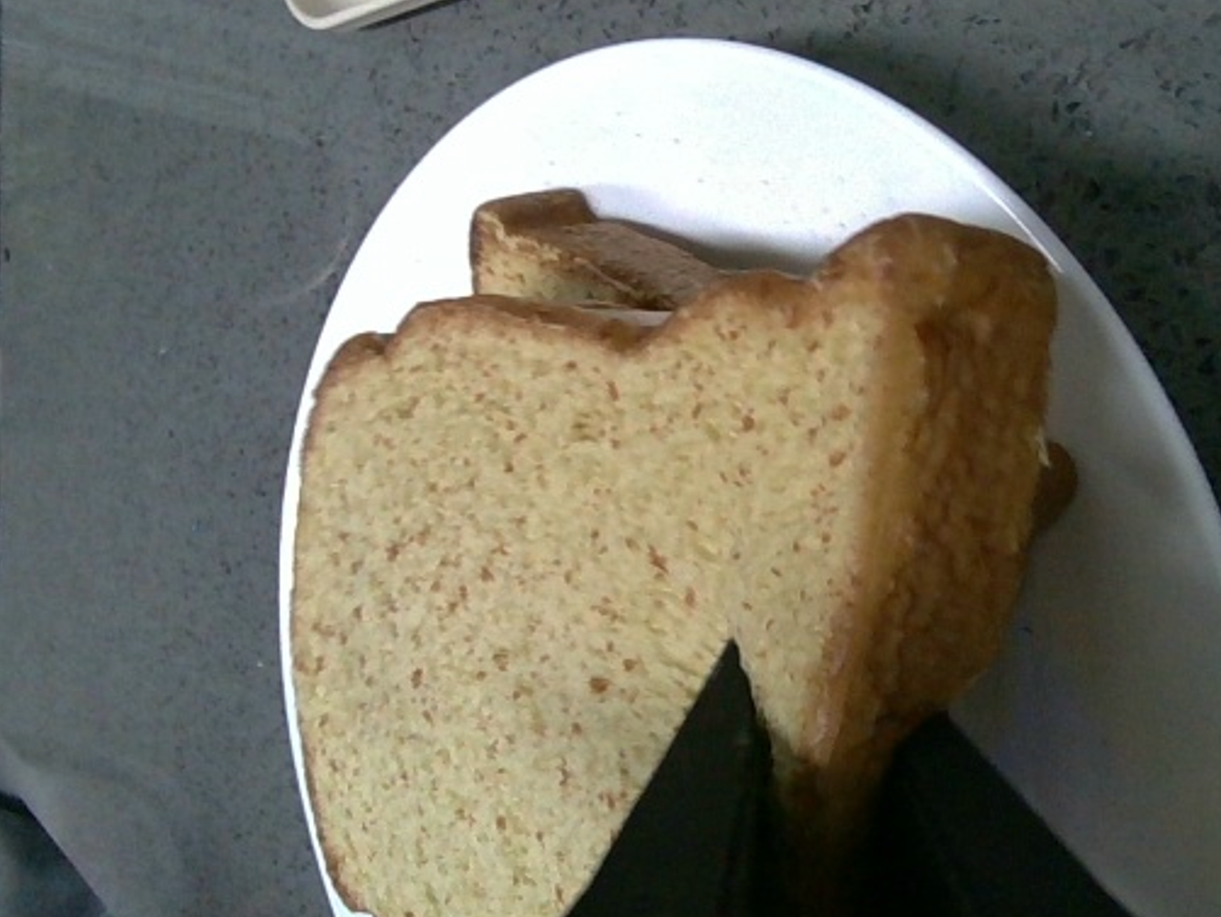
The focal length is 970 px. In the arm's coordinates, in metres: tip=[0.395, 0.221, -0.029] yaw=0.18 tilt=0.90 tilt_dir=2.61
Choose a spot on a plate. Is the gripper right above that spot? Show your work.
Plate: at (1122, 711)
Spot straight below the gripper: (1039, 605)
Gap right in the image ≈ 0.022 m
Gap up in the image ≈ -0.007 m
Image right, in the arm's axes = (cos(yaw), sin(yaw)) = (cos(0.18), sin(0.18)) = (0.984, 0.179)
Image up, in the arm's axes = (-sin(yaw), cos(yaw)) = (-0.179, 0.984)
Move = gap right × image right + gap up × image up = 0.022 × (0.984, 0.179) + (-0.007) × (-0.179, 0.984) = (0.023, -0.003) m
Target = tip + move = (0.395, 0.221) + (0.023, -0.003) = (0.418, 0.218) m
Distance to move = √(0.023² + (-0.003)²) = 0.023 m
Lined up (within 0.02 m)? 0.023 ≥ 0.02, so no
